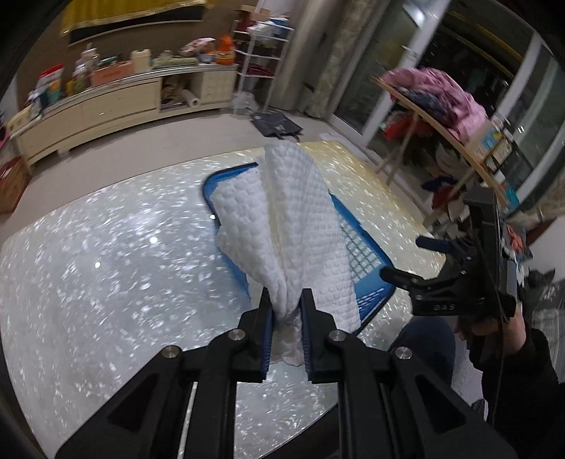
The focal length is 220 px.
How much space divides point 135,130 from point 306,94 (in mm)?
1560

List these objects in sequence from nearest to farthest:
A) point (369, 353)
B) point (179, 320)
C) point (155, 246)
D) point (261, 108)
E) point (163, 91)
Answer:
1. point (369, 353)
2. point (179, 320)
3. point (155, 246)
4. point (163, 91)
5. point (261, 108)

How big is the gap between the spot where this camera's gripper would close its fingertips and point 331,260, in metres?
0.036

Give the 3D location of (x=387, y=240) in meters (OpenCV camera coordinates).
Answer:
(0.264, 0.013, 0.514)

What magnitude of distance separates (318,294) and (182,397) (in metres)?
0.096

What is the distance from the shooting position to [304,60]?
4.660 feet

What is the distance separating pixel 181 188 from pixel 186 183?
19 mm

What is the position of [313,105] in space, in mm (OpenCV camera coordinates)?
(267, -1262, 1802)

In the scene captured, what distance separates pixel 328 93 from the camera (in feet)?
5.682

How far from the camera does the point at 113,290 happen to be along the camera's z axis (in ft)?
0.854

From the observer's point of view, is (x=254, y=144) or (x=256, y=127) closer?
(x=254, y=144)

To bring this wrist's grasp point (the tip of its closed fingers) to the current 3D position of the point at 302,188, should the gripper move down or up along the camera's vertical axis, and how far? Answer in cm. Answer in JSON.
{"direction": "up", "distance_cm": 6.1}

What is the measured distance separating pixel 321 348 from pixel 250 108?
194.5 centimetres

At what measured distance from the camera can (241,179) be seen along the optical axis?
112 millimetres

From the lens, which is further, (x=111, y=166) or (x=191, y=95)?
(x=191, y=95)

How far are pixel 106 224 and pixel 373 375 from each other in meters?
0.460

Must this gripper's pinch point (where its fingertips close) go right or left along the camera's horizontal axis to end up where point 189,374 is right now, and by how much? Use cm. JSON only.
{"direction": "left", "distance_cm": 3.5}

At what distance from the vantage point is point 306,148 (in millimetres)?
644

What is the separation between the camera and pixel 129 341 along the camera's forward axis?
229mm

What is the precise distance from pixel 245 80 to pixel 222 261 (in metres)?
1.746

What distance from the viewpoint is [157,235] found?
0.342 metres

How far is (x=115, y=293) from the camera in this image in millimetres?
259

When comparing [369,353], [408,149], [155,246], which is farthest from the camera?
[408,149]

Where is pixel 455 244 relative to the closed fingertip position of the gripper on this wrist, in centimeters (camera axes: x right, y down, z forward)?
(22.0, -2.4, 8.6)

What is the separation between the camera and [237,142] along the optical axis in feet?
4.315

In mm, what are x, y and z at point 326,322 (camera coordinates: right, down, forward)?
(18, 37, 87)
